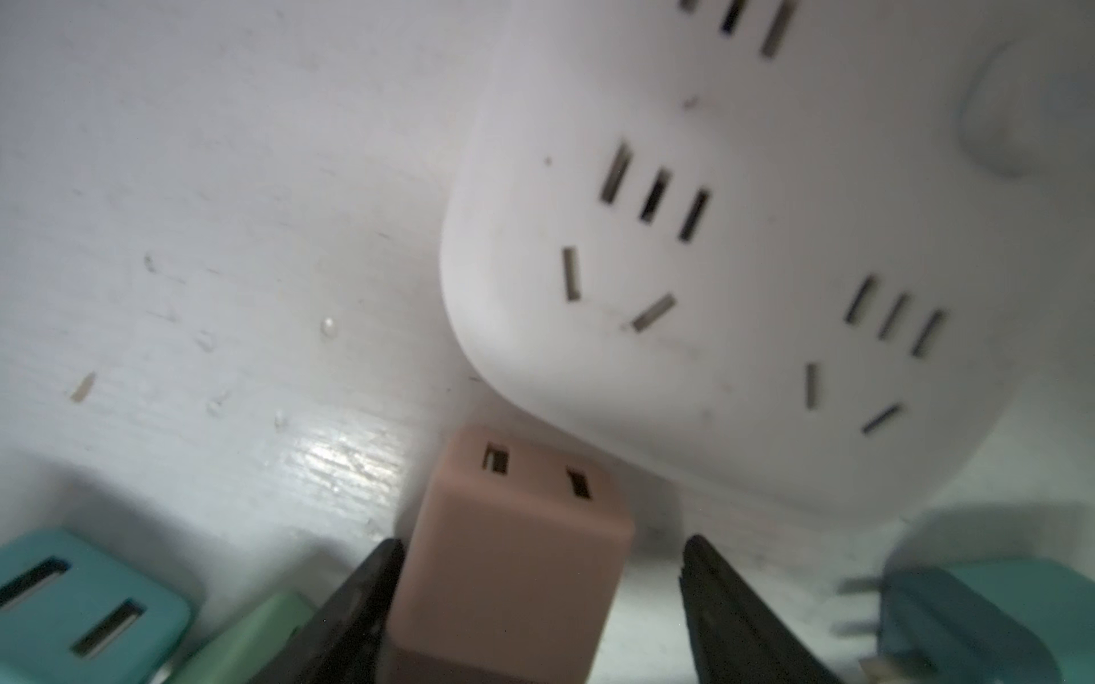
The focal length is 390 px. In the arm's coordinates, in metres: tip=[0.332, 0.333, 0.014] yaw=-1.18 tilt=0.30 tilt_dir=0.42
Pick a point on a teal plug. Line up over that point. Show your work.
Teal plug: pixel (93, 625)
Spot straight below the gripper: (541, 546)
Gap right in the picture ≈ -0.095 m
Gap up in the picture ≈ -0.005 m
Picture right, in the arm's axes = (cos(yaw), sin(yaw)) = (cos(-1.18), sin(-1.18)) = (0.381, -0.925)
Picture up, in the arm's axes = (-sin(yaw), cos(yaw)) = (0.925, 0.381)
Move = gap right · picture right + gap up · picture up = -0.095 · (0.381, -0.925) + (-0.005) · (0.925, 0.381) = (-0.041, 0.086) m
Target = tip + move = (0.332, 0.333) + (-0.041, 0.086) = (0.291, 0.419) m
Length of the move = √((-0.041)² + 0.086²) = 0.095 m
Already lined up (within 0.02 m)? 0.095 ≥ 0.02, so no
